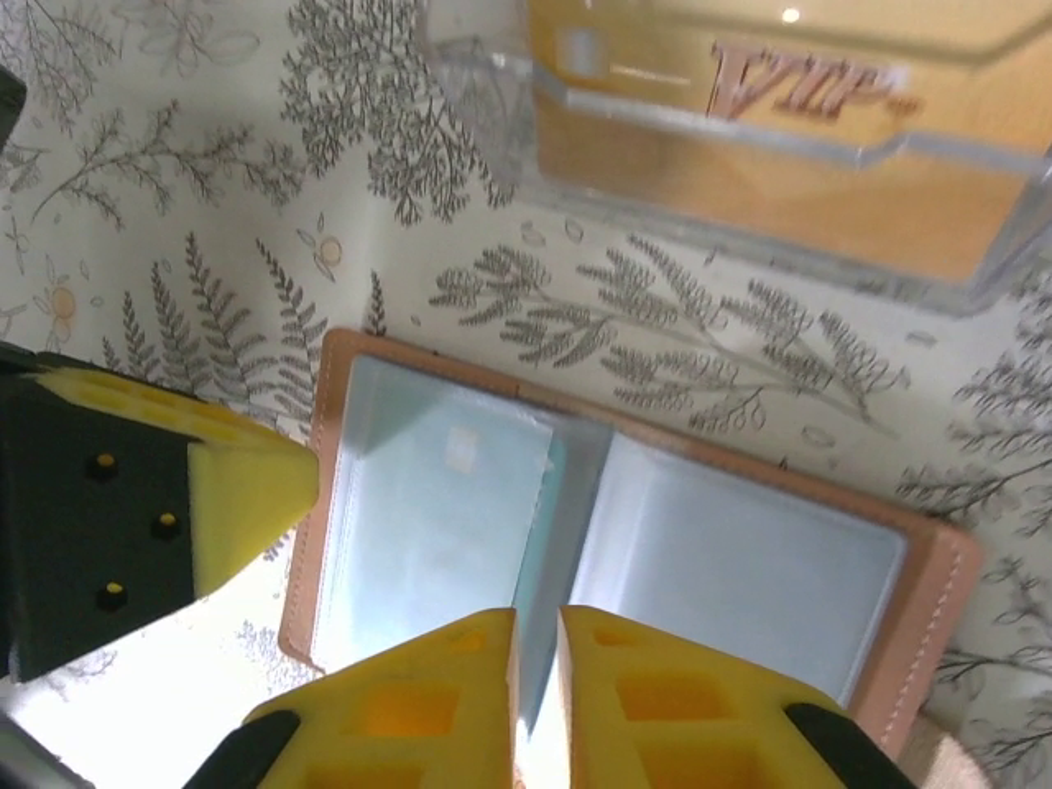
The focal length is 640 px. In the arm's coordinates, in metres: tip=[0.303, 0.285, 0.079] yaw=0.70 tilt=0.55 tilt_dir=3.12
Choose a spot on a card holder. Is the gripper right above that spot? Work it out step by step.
Card holder: at (480, 489)
Spot straight below the gripper: (638, 534)
Offset right in the image ~ -0.038 m
Offset up in the image ~ 0.007 m
Image right, in the arm's axes = (cos(yaw), sin(yaw)) = (cos(0.70), sin(0.70)) = (0.765, 0.644)
Image up, in the arm's axes = (-sin(yaw), cos(yaw)) = (-0.644, 0.765)
Move = offset right * image right + offset up * image up = -0.038 * (0.765, 0.644) + 0.007 * (-0.644, 0.765) = (-0.034, -0.019) m
New position = tip + move = (0.303, 0.285) + (-0.034, -0.019) = (0.269, 0.266) m
Length of the move = sqrt((-0.034)**2 + (-0.019)**2) = 0.039 m
Lined up (within 0.02 m)? 0.039 >= 0.02, so no
